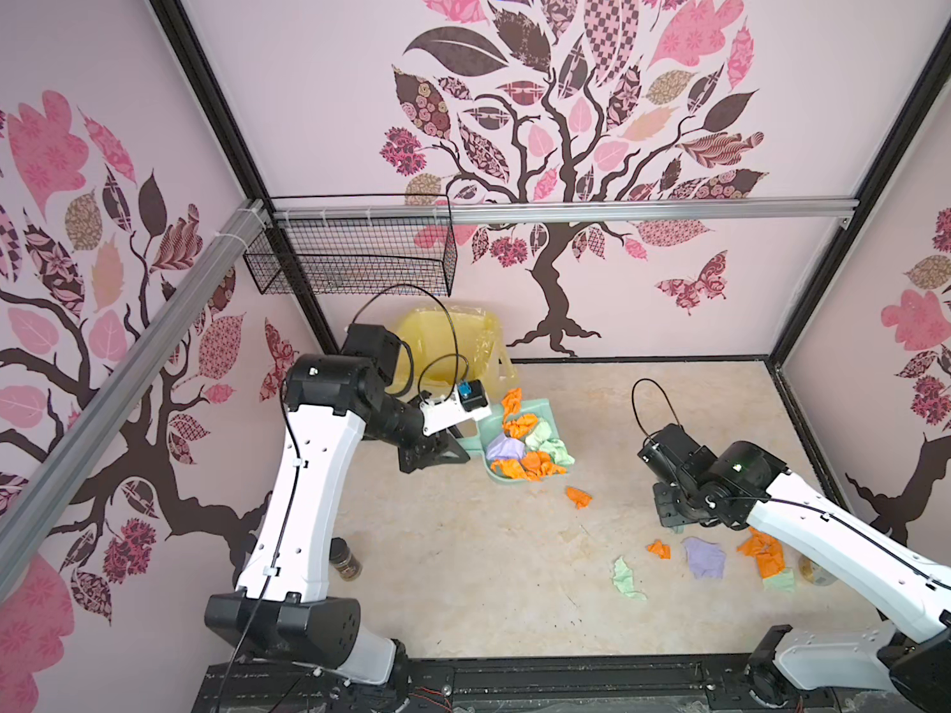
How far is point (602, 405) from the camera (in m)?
1.137
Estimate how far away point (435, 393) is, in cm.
82.8
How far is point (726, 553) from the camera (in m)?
0.901
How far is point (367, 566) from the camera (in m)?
0.892
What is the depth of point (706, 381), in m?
1.190
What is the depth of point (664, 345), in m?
1.251
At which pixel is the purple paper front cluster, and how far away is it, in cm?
(707, 560), 89.2 cm
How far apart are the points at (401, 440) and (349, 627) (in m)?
0.215
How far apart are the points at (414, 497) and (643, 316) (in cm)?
71.5
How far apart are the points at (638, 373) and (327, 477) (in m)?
0.910
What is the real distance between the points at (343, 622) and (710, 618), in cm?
65.0
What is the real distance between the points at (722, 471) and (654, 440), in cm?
10.0
